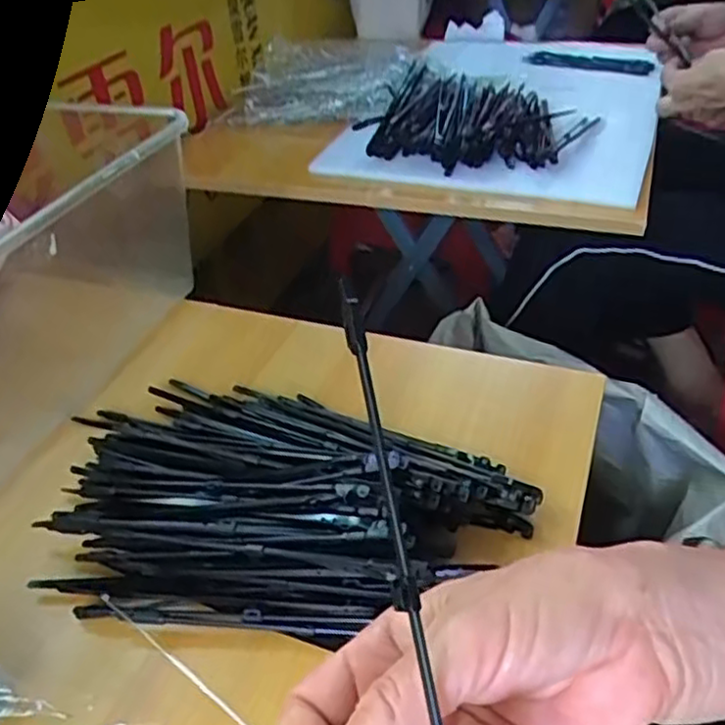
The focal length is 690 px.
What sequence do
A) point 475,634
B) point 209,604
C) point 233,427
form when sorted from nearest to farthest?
point 475,634, point 209,604, point 233,427

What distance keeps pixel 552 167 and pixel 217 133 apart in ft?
1.532

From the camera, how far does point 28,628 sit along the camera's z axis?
1.141ft

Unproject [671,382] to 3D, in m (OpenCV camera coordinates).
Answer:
(0.470, 0.031, 1.054)

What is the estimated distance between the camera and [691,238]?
2.665 feet

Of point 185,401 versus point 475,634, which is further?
point 185,401

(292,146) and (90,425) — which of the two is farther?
(292,146)

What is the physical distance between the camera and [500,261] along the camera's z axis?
121.8cm

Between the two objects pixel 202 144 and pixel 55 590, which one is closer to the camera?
pixel 55 590

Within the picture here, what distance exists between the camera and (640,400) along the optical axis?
2.187 feet

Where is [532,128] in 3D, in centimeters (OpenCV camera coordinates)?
(20.0, -27.5, 81.6)

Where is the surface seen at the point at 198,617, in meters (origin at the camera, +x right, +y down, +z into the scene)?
(-0.079, 0.122, 0.332)

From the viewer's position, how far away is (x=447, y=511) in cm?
35.9

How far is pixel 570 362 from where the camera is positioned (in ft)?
2.380

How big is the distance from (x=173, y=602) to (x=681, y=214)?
2.329ft

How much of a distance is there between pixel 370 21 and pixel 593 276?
64.4cm

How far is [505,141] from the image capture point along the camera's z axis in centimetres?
78.1

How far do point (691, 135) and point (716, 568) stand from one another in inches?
28.98

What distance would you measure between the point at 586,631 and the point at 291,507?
166 mm

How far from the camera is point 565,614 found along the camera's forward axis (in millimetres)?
203

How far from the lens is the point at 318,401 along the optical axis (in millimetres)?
458

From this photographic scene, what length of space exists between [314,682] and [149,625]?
5.54 inches

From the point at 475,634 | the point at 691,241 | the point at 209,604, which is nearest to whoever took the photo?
the point at 475,634
